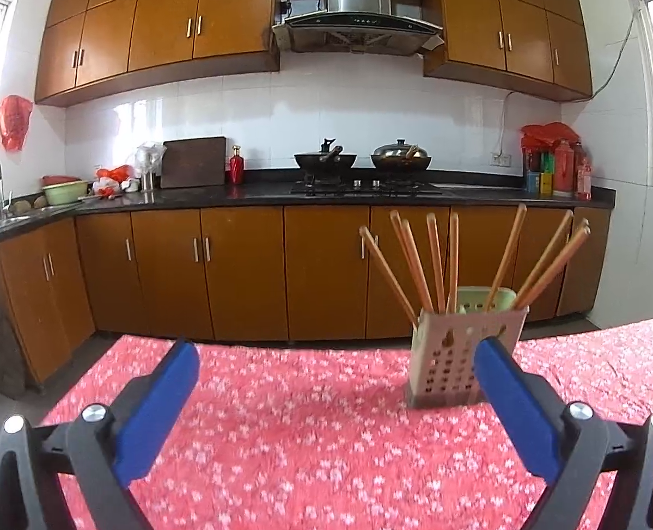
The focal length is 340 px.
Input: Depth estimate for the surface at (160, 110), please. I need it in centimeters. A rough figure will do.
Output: 176 cm.
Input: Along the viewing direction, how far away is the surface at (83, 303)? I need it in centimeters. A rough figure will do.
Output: 146 cm.
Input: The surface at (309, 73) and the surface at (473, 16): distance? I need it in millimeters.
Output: 1023 mm.
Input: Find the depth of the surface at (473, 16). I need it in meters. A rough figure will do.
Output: 1.32 m.
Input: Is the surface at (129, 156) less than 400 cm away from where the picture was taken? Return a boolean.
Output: True
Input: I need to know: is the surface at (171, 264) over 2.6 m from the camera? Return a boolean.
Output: False
